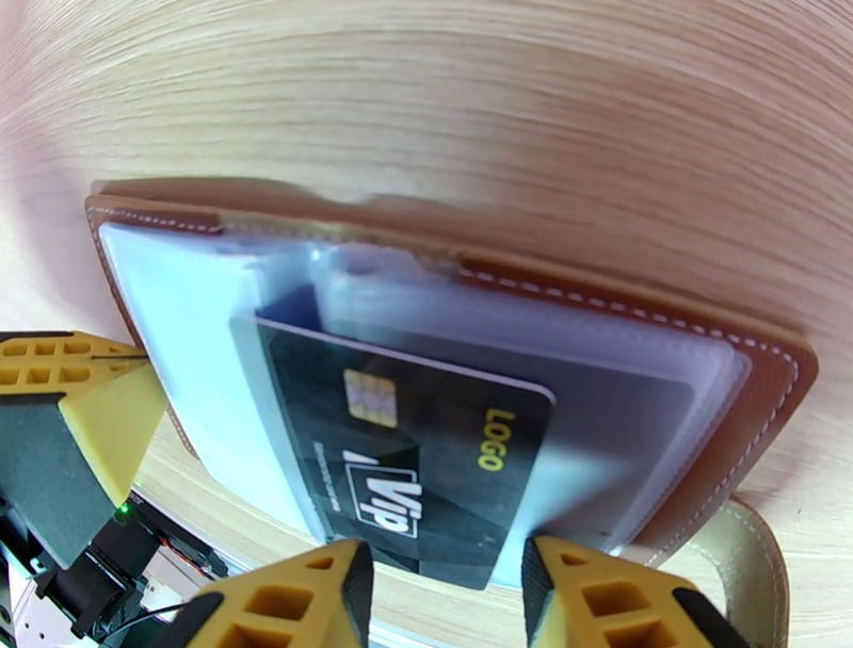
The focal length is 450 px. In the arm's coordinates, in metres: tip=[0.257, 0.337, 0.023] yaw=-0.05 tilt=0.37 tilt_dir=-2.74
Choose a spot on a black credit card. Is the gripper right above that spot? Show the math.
Black credit card: pixel (416, 449)
Spot straight below the gripper: (457, 540)
Gap right in the image ≈ -0.009 m
Gap up in the image ≈ 0.031 m
Image right, in the arm's axes = (cos(yaw), sin(yaw)) = (cos(-0.05), sin(-0.05)) = (0.999, -0.050)
Image up, in the arm's axes = (-sin(yaw), cos(yaw)) = (0.050, 0.999)
Move = gap right · image right + gap up · image up = -0.009 · (0.999, -0.050) + 0.031 · (0.050, 0.999) = (-0.007, 0.031) m
New position = tip + move = (0.257, 0.337) + (-0.007, 0.031) = (0.250, 0.368) m
Distance to move = √((-0.007)² + 0.031²) = 0.032 m
Lined up (within 0.02 m)? 0.032 ≥ 0.02, so no
